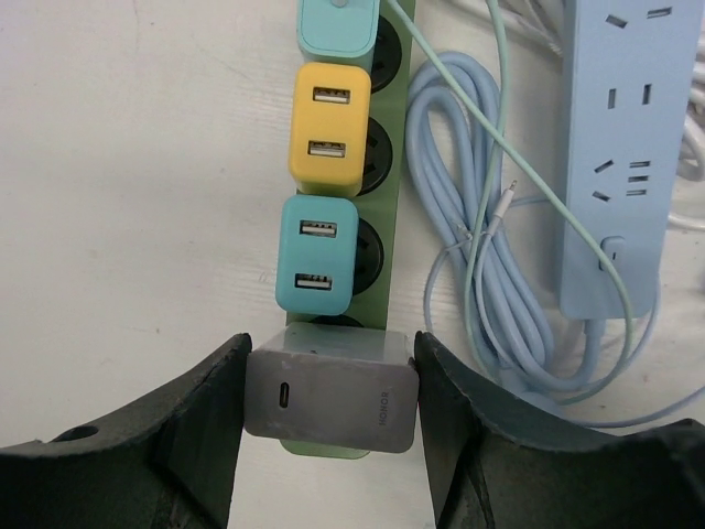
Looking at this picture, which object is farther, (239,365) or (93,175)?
(93,175)

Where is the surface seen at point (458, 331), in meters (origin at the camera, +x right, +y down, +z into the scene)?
(0.059, 0.037, 0.255)

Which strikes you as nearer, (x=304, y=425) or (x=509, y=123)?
(x=304, y=425)

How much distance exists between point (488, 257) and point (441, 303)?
0.049 metres

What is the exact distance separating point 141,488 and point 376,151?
0.144m

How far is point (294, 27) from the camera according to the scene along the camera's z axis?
0.227m

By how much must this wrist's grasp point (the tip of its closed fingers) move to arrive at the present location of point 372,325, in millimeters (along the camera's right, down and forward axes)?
(14, 1, 42)

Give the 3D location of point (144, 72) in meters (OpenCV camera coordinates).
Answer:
(-0.121, -0.110, 0.238)

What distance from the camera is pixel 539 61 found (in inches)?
8.67

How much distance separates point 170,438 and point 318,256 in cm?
7.6

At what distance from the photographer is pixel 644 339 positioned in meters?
0.240

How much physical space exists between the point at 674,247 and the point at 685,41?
115mm

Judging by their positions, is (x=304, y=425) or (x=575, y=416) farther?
(x=575, y=416)

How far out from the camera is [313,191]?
0.155 metres

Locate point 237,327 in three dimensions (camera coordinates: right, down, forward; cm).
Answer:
(-7.6, 3.7, 26.7)

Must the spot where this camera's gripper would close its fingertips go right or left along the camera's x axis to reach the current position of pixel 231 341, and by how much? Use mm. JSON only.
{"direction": "left", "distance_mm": 33}

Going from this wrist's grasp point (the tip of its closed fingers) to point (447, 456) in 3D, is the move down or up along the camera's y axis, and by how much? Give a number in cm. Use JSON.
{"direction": "down", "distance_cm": 1.7}

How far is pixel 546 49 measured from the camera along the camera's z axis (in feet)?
0.719

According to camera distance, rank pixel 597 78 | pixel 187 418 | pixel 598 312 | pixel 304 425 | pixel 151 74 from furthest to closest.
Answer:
pixel 151 74
pixel 598 312
pixel 597 78
pixel 304 425
pixel 187 418

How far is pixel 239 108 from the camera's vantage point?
0.781 feet

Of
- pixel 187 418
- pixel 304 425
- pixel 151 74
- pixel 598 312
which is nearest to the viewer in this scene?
pixel 187 418

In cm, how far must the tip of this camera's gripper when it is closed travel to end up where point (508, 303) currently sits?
11.0

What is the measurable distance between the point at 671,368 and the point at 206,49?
12.63 inches

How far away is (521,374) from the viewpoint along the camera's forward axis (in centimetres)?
23.0

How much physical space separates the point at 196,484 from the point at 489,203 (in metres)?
0.181

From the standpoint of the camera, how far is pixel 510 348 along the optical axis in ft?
0.749

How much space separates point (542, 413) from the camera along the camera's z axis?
0.263 ft
